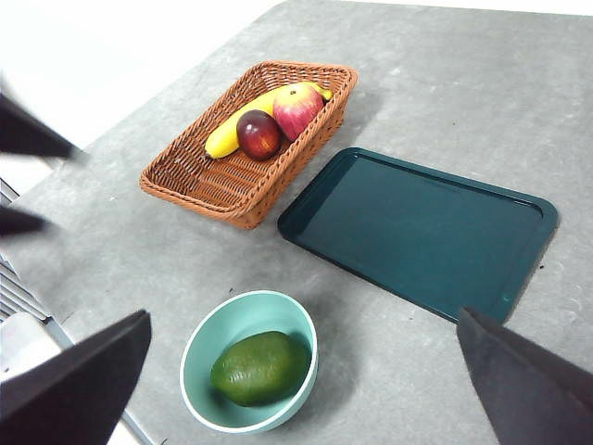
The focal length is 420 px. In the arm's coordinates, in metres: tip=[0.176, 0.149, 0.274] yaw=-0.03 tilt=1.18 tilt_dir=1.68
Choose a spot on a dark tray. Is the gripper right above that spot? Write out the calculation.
Dark tray: pixel (422, 232)
Spot straight below the gripper: below the picture
Gap right in the picture ~ 0.053 m
Gap up in the picture ~ 0.239 m
Picture right, in the arm's axes = (cos(yaw), sin(yaw)) = (cos(-0.03), sin(-0.03)) = (1.000, -0.030)
Picture up, in the arm's axes = (-sin(yaw), cos(yaw)) = (0.030, 1.000)
Move = gap right * picture right + gap up * picture up = 0.053 * (1.000, -0.030) + 0.239 * (0.030, 1.000) = (0.060, 0.237) m
Target = tip + move = (0.176, 0.149) + (0.060, 0.237) = (0.236, 0.386) m
Distance to move = sqrt(0.060**2 + 0.237**2) = 0.244 m
Lined up (within 0.02 m)? 0.244 >= 0.02, so no
